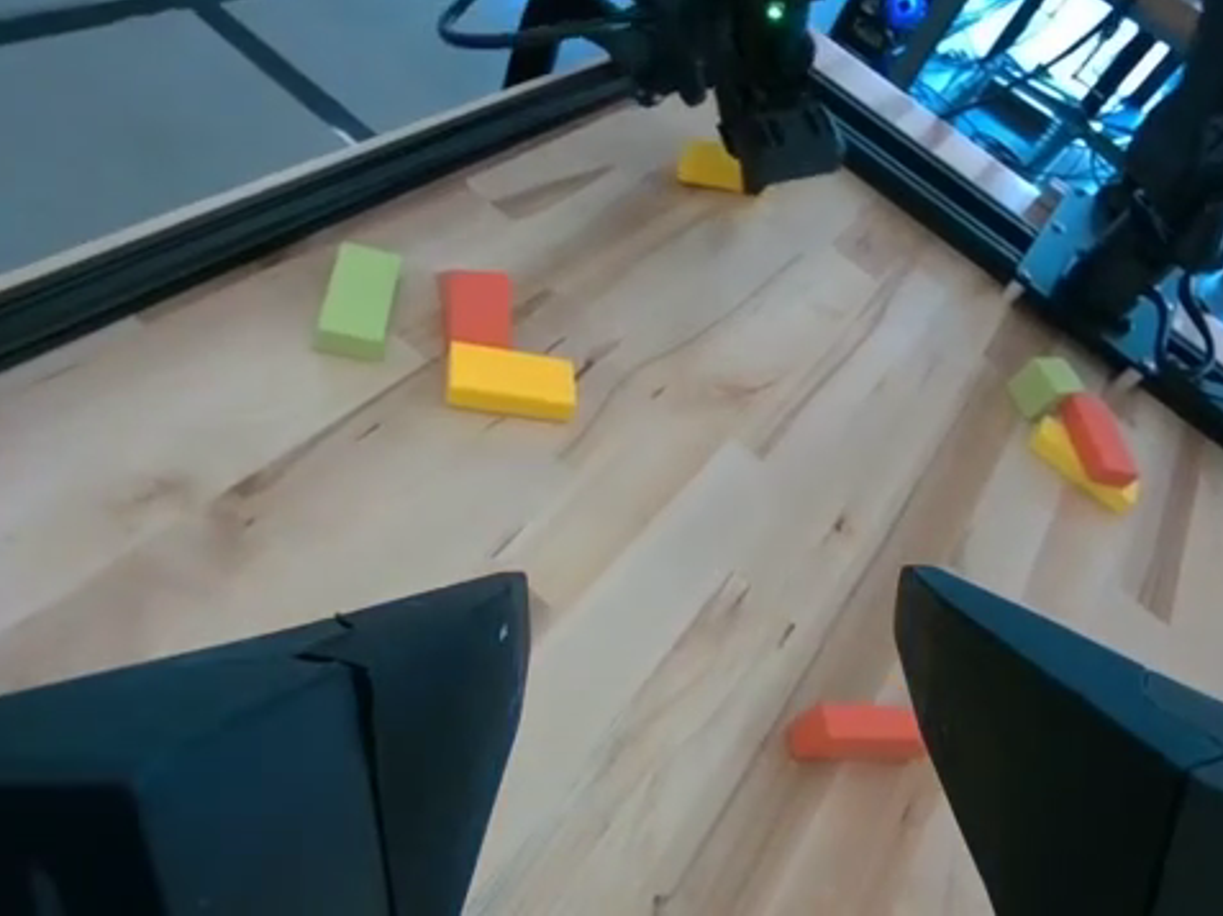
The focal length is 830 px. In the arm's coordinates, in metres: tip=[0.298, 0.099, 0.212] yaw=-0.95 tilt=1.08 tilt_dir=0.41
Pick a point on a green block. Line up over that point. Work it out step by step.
Green block: pixel (355, 314)
Going straight down, the gripper lands: below the picture
Offset right in the picture ~ -0.075 m
Offset up in the picture ~ 0.242 m
Picture right, in the arm's axes = (cos(yaw), sin(yaw)) = (cos(-0.95), sin(-0.95)) = (0.582, -0.813)
Picture up, in the arm's axes = (-sin(yaw), cos(yaw)) = (0.813, 0.582)
Move = offset right * picture right + offset up * picture up = -0.075 * (0.582, -0.813) + 0.242 * (0.813, 0.582) = (0.153, 0.202) m
Target = tip + move = (0.298, 0.099) + (0.153, 0.202) = (0.451, 0.301) m
Distance to move = sqrt(0.153**2 + 0.202**2) = 0.253 m
Lined up to begin with (within 0.02 m)? 0.253 >= 0.02, so no
